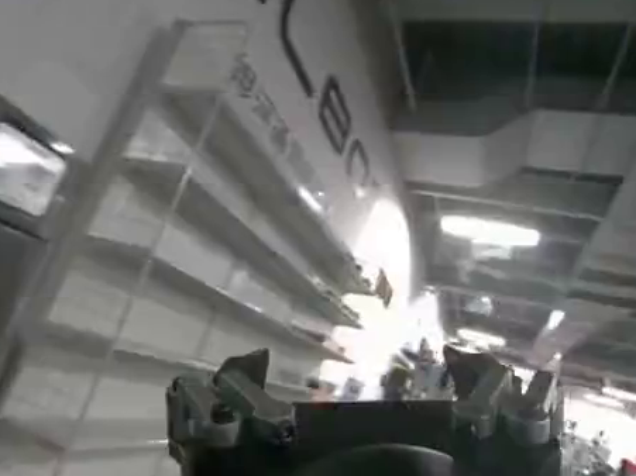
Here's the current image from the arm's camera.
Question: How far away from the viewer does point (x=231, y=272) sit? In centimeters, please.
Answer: It's 272.2 centimeters away.

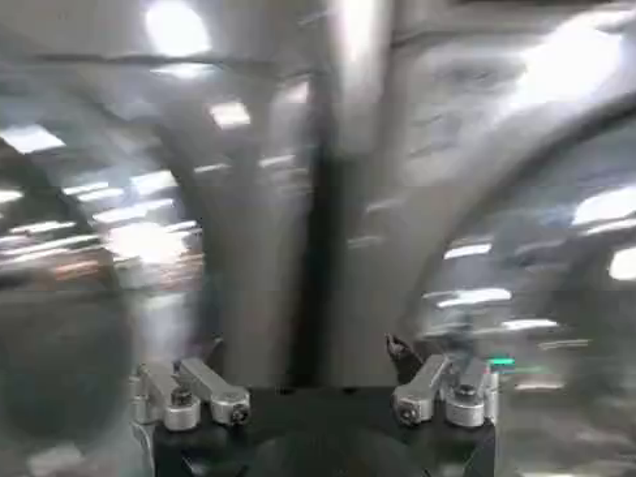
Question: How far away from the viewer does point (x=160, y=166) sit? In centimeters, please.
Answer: It's 49.8 centimeters away.

